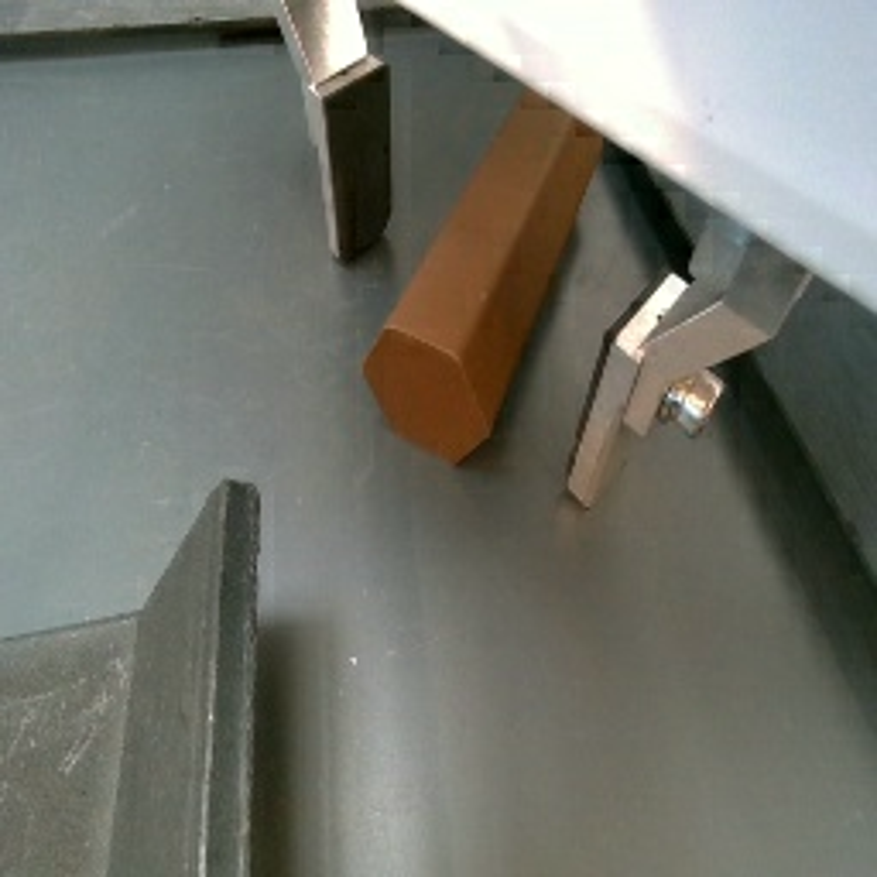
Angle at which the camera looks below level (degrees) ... 52°
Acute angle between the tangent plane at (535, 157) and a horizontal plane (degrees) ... 1°
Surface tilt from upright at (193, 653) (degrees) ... 40°
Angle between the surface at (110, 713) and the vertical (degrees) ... 87°
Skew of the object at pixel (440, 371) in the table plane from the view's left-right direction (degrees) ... 61°
